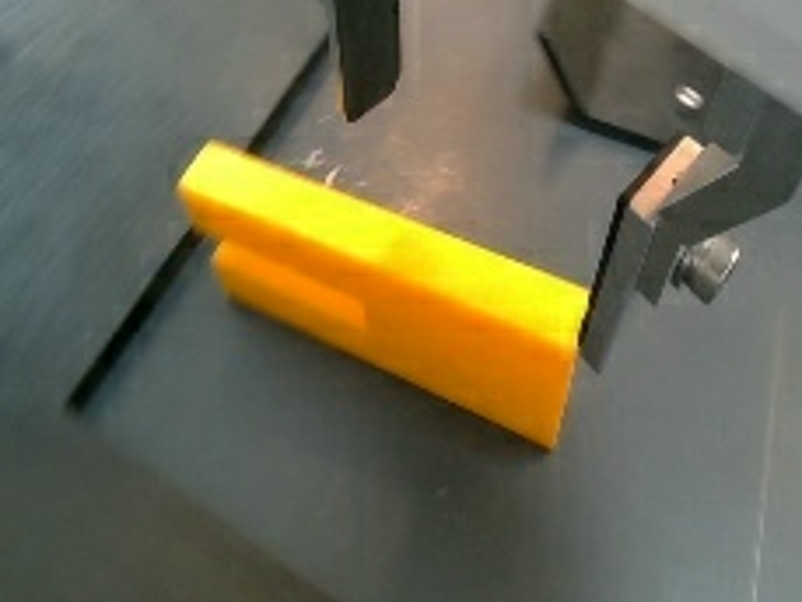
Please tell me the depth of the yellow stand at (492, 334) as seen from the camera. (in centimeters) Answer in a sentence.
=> In camera coordinates, the yellow stand at (492, 334) has a depth of 17.4 centimeters.
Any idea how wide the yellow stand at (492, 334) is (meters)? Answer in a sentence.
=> The breadth of the yellow stand at (492, 334) is about 0.056 meters.
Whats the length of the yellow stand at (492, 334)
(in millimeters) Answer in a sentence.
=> Taking its longest dimension, the yellow stand at (492, 334) measures about 148 millimeters.
